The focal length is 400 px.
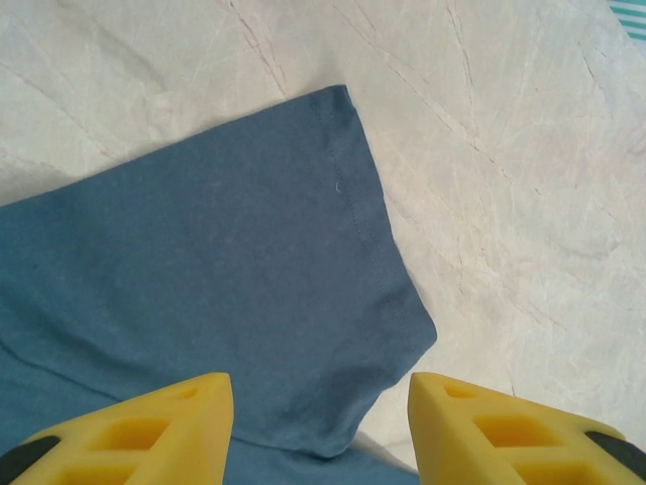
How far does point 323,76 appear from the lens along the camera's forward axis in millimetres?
199

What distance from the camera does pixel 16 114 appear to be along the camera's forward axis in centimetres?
15.5

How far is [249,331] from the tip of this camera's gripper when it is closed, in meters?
0.112

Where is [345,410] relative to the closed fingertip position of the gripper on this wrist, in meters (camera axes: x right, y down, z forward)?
(0.015, 0.060, 0.132)

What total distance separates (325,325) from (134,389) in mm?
97

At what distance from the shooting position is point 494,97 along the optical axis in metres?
0.239

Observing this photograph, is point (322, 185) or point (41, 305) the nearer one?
point (41, 305)

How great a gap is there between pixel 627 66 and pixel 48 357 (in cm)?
39.3

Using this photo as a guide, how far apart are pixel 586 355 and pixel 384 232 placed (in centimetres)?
20.5

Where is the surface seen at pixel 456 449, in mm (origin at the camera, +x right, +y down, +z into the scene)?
(23, 34, 64)

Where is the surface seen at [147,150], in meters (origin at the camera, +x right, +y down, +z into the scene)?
(-0.074, -0.041, 0.173)

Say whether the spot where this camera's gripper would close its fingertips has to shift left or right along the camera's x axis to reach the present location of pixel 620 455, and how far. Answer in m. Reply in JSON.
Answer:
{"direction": "right", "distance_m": 0.044}

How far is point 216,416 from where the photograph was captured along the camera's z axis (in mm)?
81

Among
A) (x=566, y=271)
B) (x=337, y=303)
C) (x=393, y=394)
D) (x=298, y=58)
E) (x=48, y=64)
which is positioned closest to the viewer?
(x=48, y=64)

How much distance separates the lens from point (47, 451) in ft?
0.197

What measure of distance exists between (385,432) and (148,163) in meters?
0.198

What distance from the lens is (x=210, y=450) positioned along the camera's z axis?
0.077m

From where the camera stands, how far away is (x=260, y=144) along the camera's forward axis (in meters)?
0.191

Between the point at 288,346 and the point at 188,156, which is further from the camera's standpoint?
the point at 288,346

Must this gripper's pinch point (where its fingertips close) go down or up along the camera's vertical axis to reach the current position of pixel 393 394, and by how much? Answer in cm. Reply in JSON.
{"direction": "down", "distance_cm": 5.5}

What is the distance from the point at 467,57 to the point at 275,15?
11.6 centimetres

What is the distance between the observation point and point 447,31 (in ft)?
0.727

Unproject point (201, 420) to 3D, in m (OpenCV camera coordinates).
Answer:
(-0.021, 0.032, 0.071)

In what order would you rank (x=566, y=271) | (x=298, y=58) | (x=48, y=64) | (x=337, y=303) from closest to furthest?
1. (x=48, y=64)
2. (x=298, y=58)
3. (x=337, y=303)
4. (x=566, y=271)

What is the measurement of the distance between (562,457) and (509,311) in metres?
0.225

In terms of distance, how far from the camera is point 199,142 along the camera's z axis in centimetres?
18.0

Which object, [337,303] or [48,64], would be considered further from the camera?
[337,303]
